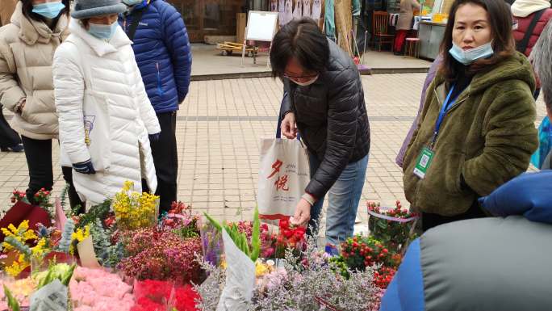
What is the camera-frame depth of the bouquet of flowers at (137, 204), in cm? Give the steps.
Edge pixels: (130, 181), (130, 230)
Physical size across the view ≈ 22.5 cm
Size in the image = 230 - 181 = 49 px
Focal length ≈ 500 px
Depth = focal length * physical size / size in the image = 500 * 22.5 / 49 = 229.6 cm
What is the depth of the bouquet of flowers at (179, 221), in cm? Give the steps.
Edge pixels: (159, 219), (199, 219)
Physical size across the view ≈ 18.7 cm
Size in the image = 199 - 159 = 40 px
Depth = focal length * physical size / size in the image = 500 * 18.7 / 40 = 233.8 cm
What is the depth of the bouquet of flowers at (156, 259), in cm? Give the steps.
Edge pixels: (119, 265), (203, 271)
Physical size across the view ≈ 34.4 cm
Size in the image = sqrt((203 - 119)^2 + (271 - 265)^2) = 84 px
Depth = focal length * physical size / size in the image = 500 * 34.4 / 84 = 204.8 cm
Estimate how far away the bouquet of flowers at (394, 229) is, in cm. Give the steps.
Edge pixels: (397, 200), (397, 252)
Physical size across the view ≈ 23.8 cm
Size in the image = 252 - 200 = 52 px
Depth = focal length * physical size / size in the image = 500 * 23.8 / 52 = 228.8 cm
